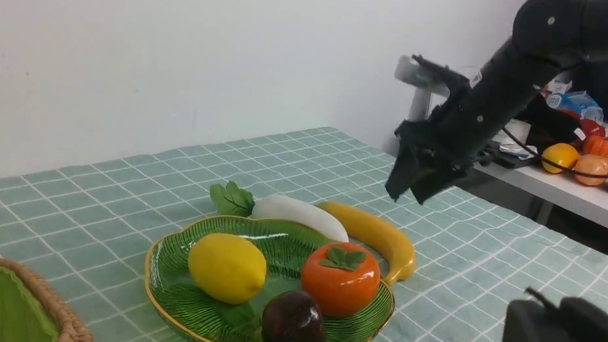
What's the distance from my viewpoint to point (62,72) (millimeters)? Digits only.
753
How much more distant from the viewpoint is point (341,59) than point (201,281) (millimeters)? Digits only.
549
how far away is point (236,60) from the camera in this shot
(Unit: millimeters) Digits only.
940
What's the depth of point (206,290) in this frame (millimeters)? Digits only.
572
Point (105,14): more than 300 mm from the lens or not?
Yep
